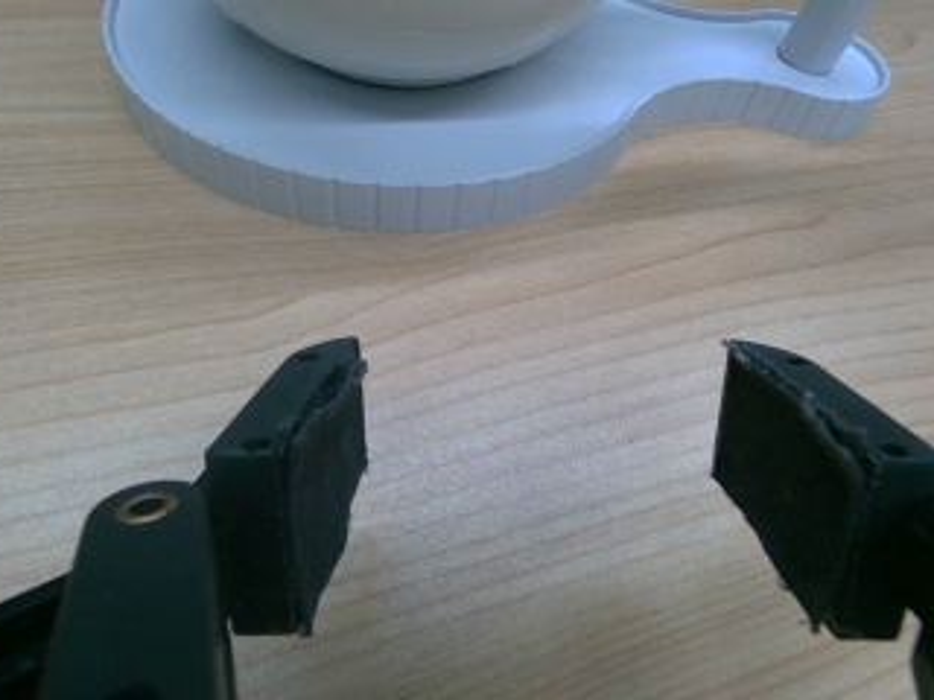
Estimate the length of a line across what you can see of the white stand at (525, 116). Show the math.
Actual size ≈ 23.0 cm
Edge pixels: (135, 116), (868, 116)
Apparent size = 868 - 135 = 733 px
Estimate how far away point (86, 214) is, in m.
0.16
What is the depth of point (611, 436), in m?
0.14
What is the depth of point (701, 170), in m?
0.20
